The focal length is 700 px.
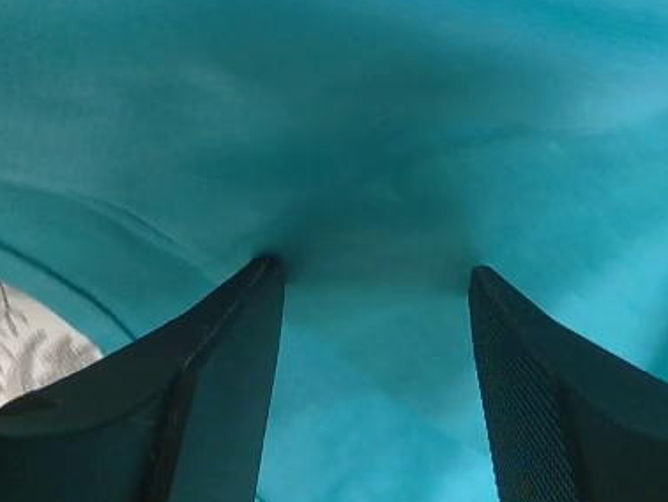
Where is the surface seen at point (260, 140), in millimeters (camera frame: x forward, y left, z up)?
(132, 14, 21)

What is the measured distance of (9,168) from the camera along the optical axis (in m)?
0.132

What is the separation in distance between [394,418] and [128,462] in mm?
127

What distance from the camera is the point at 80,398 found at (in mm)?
79

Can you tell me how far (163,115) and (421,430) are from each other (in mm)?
109

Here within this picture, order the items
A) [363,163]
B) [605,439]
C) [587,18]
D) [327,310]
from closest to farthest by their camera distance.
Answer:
[605,439]
[587,18]
[363,163]
[327,310]

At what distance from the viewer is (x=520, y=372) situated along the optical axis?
0.311 feet

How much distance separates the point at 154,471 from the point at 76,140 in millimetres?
76

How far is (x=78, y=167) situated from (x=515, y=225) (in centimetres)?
8.8

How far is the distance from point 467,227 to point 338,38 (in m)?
0.051

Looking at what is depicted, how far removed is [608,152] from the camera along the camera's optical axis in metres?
0.134

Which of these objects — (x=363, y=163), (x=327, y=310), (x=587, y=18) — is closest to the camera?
(x=587, y=18)

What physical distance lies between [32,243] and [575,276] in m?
0.117

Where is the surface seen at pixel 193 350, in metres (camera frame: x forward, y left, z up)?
(0.096, 0.019, -0.013)

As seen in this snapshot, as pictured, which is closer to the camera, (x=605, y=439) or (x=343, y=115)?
(x=605, y=439)

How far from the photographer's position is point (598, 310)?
0.159 metres

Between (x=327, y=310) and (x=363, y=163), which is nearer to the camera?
(x=363, y=163)

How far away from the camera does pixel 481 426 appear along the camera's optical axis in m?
0.186

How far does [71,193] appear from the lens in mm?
139

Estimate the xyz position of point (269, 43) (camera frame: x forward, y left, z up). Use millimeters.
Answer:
(118, 11, 36)

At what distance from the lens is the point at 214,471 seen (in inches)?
3.83

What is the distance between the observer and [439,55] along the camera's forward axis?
120mm
